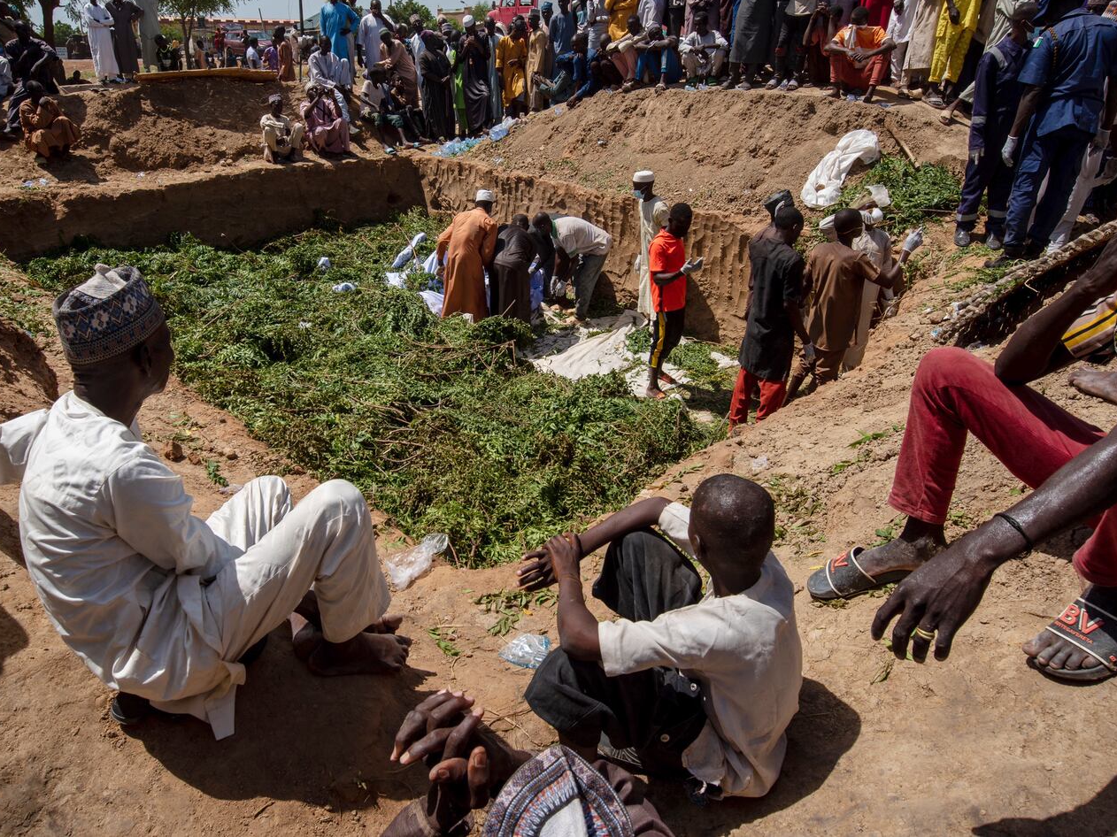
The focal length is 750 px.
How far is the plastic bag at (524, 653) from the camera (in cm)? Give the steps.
Opposite edges: (499, 651), (549, 651)
True span ≈ 22.2 cm
Apparent span = 549 − 499 = 50 px
Depth = focal length × true span / apparent span = 750 × 22.2 / 50 = 333.0 cm
